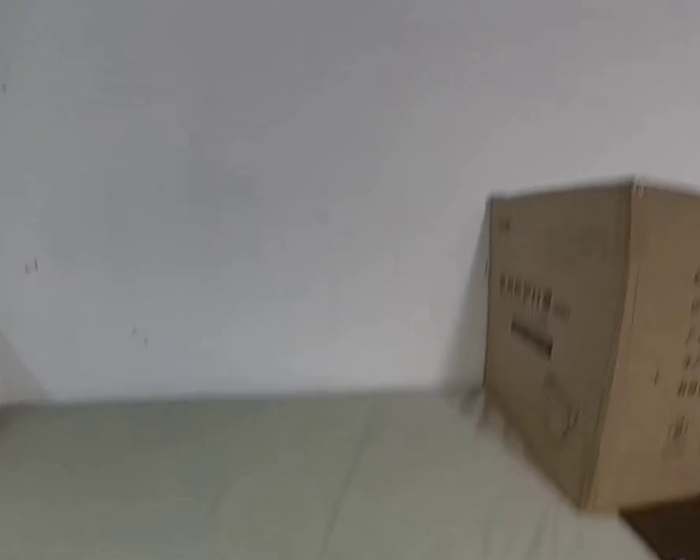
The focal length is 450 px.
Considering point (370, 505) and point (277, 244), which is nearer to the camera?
point (370, 505)

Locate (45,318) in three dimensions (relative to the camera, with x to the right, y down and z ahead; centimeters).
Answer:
(-88.1, 6.7, 111.8)

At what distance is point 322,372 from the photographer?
3.810 feet

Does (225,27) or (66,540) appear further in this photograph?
(225,27)

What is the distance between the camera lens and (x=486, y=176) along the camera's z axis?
1109 mm

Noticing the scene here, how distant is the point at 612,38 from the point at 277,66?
3.016 feet

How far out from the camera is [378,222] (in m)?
1.12

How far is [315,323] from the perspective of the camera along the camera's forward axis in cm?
114.5

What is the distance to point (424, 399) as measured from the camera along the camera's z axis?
1.07 meters

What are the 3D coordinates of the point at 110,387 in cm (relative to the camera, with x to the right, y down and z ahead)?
(-68.9, 27.7, 114.6)

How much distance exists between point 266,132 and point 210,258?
0.34 meters

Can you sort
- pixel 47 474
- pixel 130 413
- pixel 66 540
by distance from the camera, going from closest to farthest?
pixel 66 540 → pixel 47 474 → pixel 130 413

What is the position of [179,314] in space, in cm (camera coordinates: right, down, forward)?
(-44.9, 7.7, 113.2)

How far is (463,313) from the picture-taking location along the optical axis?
45.45 inches

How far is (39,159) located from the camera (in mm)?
1066

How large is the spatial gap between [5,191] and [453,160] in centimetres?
124.9

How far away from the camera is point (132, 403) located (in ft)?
3.62

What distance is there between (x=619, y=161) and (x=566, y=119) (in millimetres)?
196

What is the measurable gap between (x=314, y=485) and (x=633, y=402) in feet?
1.73

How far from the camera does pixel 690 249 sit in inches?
20.22

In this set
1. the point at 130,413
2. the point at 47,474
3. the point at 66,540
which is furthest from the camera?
the point at 130,413

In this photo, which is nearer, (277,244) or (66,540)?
(66,540)

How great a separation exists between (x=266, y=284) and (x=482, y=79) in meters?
0.76
